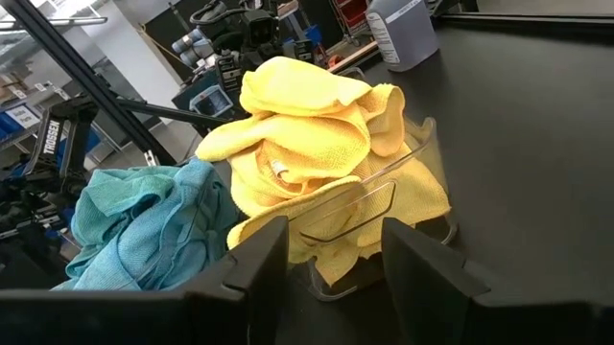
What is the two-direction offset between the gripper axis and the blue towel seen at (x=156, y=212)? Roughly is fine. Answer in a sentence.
In the gripper's frame, pointing the fingers straight at the blue towel seen at (x=156, y=212) calls for a shift of 7 inches left and 4 inches down.

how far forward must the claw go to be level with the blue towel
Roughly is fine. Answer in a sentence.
Ignoring sideways offset, the blue towel is ahead of the fingertips along the gripper's pointing direction by 7 inches.

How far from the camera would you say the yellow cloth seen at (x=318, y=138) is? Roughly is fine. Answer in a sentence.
The yellow cloth lies at roughly 10 inches from the camera.

